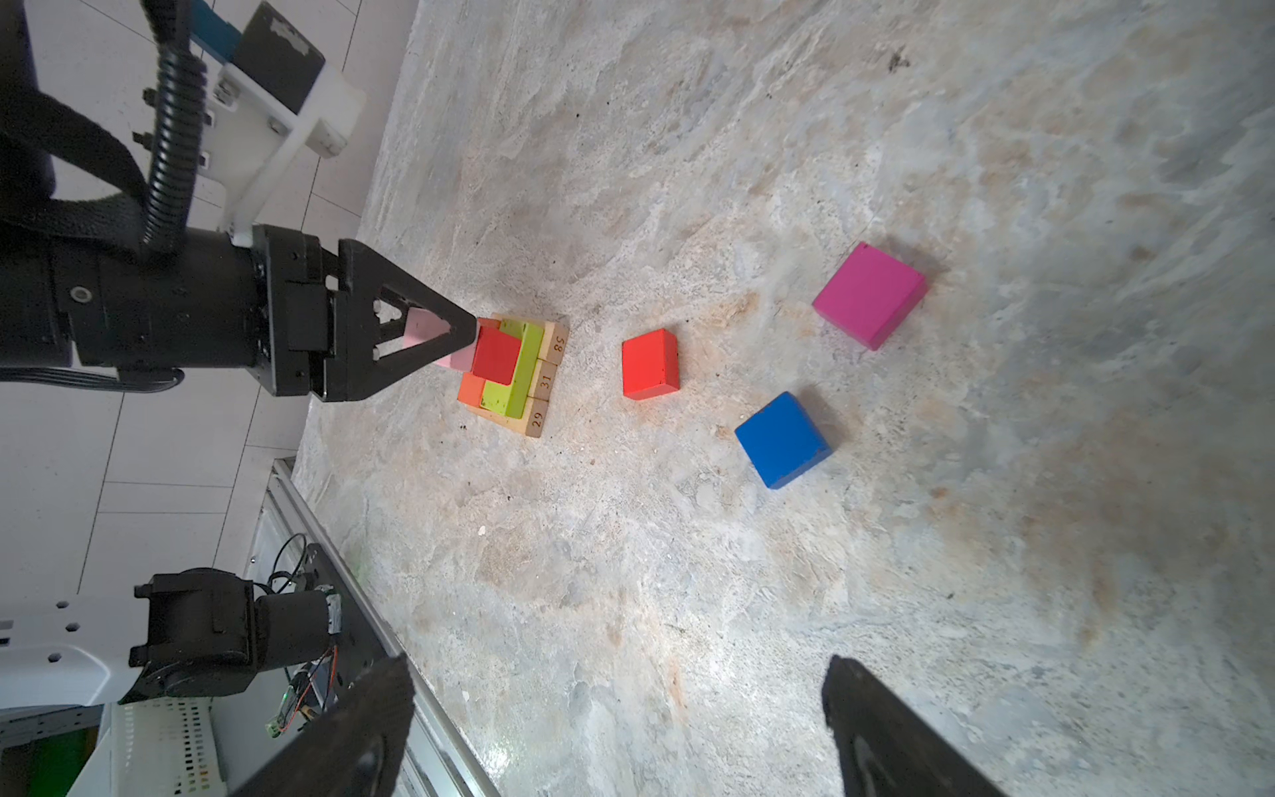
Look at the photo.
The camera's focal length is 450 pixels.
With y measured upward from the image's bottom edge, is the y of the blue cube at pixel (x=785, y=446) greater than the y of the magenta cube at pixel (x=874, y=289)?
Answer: no
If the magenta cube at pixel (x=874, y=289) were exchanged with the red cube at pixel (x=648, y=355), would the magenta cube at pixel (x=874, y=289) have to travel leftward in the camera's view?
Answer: yes
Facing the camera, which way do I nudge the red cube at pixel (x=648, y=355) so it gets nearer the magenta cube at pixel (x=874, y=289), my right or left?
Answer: left
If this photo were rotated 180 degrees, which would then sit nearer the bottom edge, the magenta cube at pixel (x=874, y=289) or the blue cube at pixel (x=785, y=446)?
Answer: the magenta cube
